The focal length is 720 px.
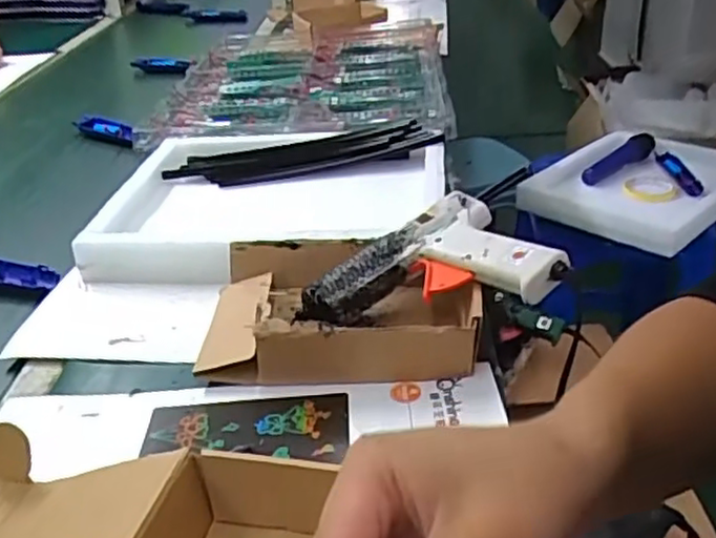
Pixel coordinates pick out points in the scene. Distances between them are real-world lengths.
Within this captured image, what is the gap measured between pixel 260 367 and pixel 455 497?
1.045 ft

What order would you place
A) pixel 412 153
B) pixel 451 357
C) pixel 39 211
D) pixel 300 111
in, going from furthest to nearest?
pixel 39 211 → pixel 300 111 → pixel 412 153 → pixel 451 357

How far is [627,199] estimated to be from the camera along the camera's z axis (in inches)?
44.28

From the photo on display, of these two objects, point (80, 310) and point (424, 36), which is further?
point (424, 36)

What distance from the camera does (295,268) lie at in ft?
2.092

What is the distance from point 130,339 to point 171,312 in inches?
1.79

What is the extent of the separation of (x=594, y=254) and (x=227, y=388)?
0.844m

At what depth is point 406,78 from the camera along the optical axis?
3.495 ft

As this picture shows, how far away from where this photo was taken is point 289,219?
834 millimetres

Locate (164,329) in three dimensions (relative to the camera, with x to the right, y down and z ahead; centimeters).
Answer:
(-16.5, 5.2, 61.2)

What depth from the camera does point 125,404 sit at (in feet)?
1.764

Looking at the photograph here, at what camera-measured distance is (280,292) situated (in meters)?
0.639

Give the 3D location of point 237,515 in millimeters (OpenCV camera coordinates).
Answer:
(-72, 147, 428)

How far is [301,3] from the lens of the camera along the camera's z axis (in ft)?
4.640

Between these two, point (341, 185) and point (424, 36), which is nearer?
point (341, 185)

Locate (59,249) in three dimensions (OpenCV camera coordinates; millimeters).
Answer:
(-449, -29, 1080)

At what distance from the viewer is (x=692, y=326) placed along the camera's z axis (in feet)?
1.152

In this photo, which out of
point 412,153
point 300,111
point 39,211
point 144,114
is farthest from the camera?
point 144,114

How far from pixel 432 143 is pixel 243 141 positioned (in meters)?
0.225

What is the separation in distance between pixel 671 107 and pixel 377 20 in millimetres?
1009

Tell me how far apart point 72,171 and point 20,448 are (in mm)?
677

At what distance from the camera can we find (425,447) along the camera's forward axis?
24.8 centimetres

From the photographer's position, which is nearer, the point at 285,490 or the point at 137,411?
the point at 285,490
